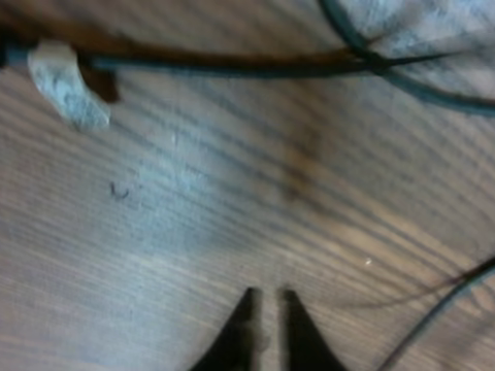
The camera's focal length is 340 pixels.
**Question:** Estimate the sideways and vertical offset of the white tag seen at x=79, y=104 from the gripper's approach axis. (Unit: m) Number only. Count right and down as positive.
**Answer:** (-0.049, -0.053)

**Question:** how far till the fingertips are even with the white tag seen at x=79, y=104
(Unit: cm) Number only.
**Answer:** 1.5

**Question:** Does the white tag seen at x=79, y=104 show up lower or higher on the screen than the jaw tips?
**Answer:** higher

